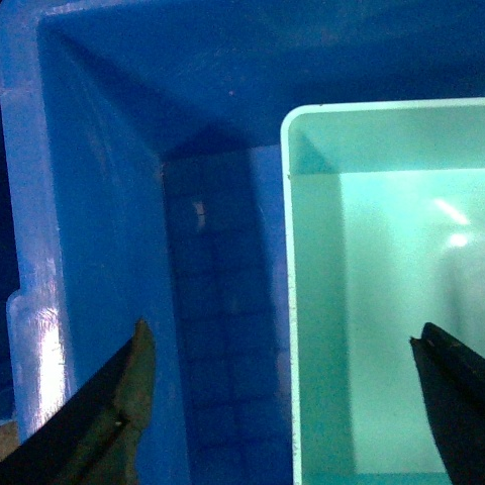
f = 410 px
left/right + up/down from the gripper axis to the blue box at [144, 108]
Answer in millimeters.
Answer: left by 68 / up by 21
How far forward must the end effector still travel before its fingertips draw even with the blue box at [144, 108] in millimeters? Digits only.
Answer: 173
